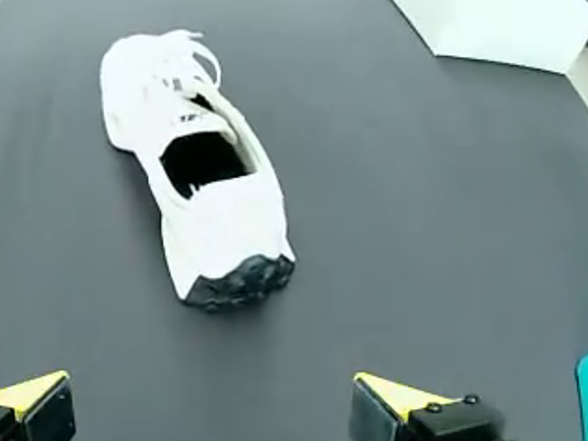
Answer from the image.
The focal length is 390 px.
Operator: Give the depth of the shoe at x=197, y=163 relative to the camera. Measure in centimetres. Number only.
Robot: 26.4
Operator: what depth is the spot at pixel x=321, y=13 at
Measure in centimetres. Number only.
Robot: 48.6
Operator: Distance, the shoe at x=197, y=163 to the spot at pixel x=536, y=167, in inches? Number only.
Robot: 15.4
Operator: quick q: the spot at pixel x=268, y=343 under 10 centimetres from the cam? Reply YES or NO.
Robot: NO.
